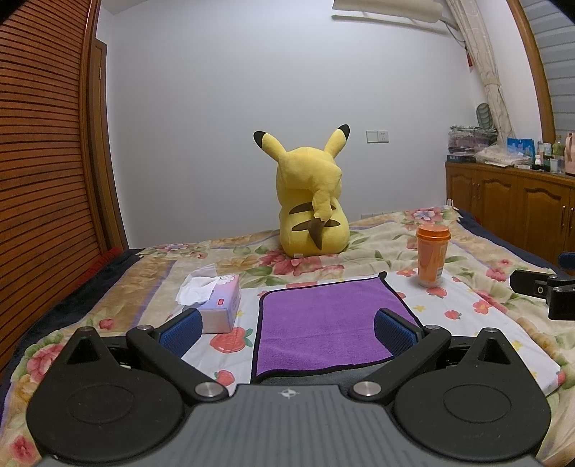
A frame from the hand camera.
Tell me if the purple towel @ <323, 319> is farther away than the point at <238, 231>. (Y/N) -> N
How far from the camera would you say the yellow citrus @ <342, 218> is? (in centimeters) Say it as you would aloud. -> not found
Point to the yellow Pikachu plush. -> <310, 204>
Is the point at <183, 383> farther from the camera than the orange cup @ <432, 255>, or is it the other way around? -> the orange cup @ <432, 255>
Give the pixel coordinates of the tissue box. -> <215, 301>
